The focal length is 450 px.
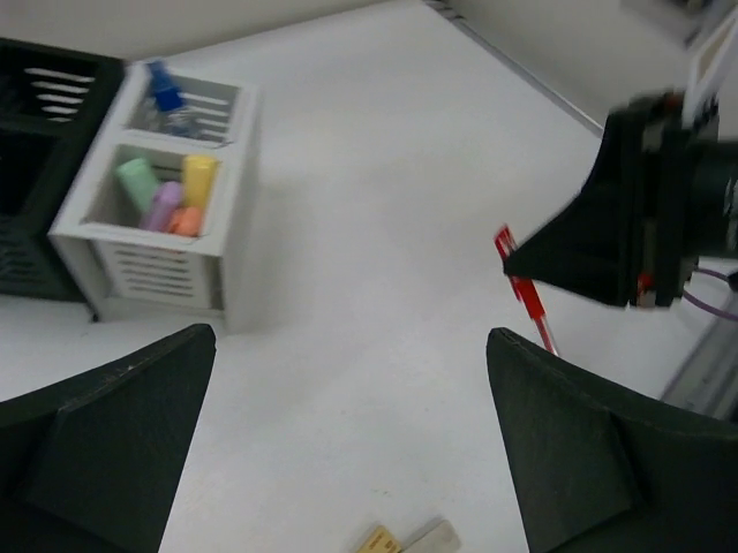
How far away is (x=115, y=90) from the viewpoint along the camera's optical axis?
1.181 feet

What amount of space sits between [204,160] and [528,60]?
725mm

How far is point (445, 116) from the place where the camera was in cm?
63.4

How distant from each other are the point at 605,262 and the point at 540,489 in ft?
0.574

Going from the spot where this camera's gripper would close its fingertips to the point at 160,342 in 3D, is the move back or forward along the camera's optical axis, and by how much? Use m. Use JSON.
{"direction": "back", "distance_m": 0.027}

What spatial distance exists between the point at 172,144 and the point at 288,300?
171mm

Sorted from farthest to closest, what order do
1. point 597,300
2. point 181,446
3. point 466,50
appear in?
point 466,50, point 597,300, point 181,446

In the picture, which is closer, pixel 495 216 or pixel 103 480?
pixel 103 480

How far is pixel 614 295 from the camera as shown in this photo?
244mm

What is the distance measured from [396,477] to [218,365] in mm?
177

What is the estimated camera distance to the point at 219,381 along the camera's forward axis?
382 millimetres

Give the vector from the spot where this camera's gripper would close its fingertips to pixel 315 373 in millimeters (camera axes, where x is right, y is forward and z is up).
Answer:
(-38, 254, -64)

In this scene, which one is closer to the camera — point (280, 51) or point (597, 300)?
point (597, 300)

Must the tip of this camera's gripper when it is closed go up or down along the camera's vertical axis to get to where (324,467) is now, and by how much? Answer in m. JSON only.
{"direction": "down", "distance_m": 0.132}

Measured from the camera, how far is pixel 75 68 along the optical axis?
0.375 m

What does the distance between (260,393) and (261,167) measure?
0.865ft

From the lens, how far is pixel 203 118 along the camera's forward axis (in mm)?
414

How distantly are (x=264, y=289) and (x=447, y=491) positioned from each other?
0.244 meters

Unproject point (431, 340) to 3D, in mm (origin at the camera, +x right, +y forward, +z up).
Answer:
(66, 444, -56)

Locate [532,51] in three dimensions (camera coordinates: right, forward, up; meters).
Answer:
(0.305, 0.812, 0.423)

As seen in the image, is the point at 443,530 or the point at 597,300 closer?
the point at 597,300

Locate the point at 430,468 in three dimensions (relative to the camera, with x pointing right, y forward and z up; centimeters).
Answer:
(5.6, 38.0, -15.7)

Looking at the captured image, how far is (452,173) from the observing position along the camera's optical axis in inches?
22.69

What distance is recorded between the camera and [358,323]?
43.8 centimetres

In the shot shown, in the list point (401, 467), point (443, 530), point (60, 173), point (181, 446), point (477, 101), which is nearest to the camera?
point (181, 446)

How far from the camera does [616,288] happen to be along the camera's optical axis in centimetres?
24.2

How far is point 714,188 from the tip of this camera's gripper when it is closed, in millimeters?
168
